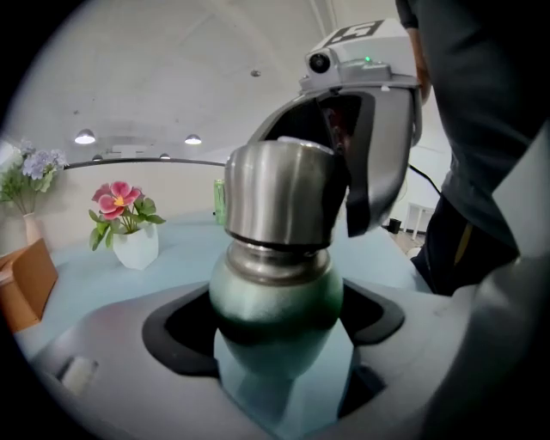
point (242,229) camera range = 7.3 centimetres
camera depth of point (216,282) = 8.3 centimetres
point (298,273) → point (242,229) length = 4.3 centimetres
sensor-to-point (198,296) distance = 7.5 centimetres
